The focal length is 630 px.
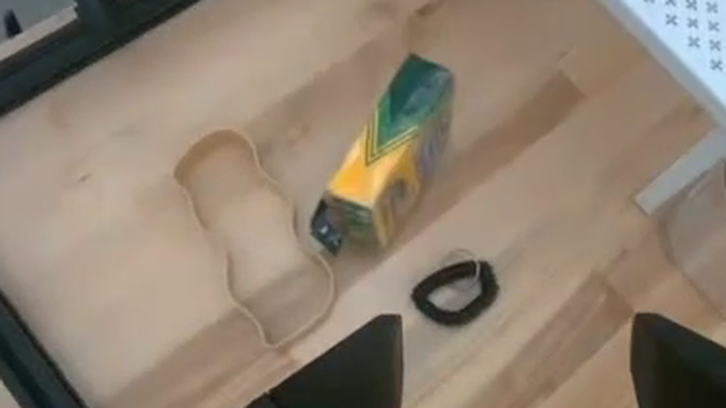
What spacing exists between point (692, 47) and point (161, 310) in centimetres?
33.5

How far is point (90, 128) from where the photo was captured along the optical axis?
43.9 centimetres

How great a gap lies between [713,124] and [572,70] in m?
0.11

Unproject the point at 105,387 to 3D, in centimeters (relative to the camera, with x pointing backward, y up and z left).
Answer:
(-38.7, -10.7, 14.7)

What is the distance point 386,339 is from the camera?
93 mm

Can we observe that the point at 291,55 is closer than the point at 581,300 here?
No

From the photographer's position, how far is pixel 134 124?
43.9 centimetres

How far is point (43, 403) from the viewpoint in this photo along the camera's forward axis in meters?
0.37

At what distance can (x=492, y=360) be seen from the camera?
0.38 m

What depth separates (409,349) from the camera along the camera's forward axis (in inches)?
15.25

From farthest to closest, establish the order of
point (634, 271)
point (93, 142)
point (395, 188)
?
point (93, 142) > point (634, 271) > point (395, 188)

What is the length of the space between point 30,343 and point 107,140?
13.3 centimetres

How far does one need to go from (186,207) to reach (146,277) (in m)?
0.05

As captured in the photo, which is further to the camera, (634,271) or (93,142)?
(93,142)

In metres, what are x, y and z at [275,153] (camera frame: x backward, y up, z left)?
(-0.431, 0.033, 0.055)

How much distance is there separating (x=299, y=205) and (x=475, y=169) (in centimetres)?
12.0

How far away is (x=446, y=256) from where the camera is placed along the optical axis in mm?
405

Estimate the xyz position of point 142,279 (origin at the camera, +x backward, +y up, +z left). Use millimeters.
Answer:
(-407, -47, 132)

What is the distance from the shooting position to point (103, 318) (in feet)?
1.31

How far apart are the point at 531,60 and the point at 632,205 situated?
0.13 m

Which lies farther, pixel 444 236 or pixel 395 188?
pixel 444 236

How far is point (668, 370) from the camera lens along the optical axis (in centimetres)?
8.3

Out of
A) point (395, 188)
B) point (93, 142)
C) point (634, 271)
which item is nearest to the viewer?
point (395, 188)
